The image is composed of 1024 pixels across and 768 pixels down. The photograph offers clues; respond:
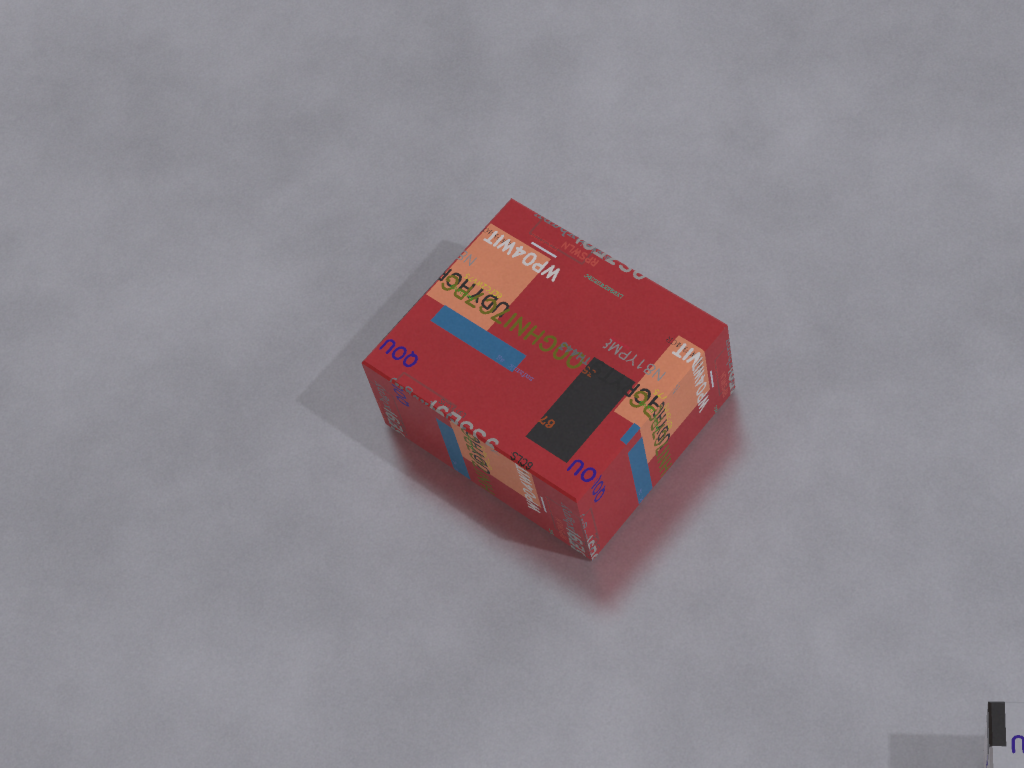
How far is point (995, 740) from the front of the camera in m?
0.56

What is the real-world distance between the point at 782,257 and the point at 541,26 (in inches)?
4.97

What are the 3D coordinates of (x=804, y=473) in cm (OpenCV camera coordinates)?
(8.6, 2.6, 65.5)

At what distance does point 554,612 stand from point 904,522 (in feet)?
0.34

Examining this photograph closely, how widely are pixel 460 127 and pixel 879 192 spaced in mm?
140

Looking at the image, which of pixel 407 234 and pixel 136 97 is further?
pixel 136 97

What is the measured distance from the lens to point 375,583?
65.7cm

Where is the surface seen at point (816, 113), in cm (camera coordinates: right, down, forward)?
(9.8, -8.7, 72.0)

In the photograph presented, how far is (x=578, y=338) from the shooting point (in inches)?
25.40

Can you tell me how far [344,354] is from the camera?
2.297 feet

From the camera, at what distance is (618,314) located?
647mm

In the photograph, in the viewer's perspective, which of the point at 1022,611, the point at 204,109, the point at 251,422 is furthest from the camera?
the point at 204,109

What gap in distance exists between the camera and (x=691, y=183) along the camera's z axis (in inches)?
28.10

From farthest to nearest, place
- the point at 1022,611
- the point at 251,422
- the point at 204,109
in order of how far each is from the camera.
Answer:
1. the point at 204,109
2. the point at 251,422
3. the point at 1022,611

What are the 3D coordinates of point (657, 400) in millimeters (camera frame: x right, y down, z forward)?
(41, 5, 631)

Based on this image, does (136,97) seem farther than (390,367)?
Yes

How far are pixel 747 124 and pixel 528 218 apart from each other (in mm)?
95

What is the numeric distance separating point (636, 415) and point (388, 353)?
77 millimetres

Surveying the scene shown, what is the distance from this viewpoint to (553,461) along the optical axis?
62.6 cm

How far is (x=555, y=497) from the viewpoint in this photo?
2.059 feet

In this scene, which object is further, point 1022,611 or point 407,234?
point 407,234

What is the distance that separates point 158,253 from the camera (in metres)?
0.73

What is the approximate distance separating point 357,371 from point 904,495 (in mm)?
173
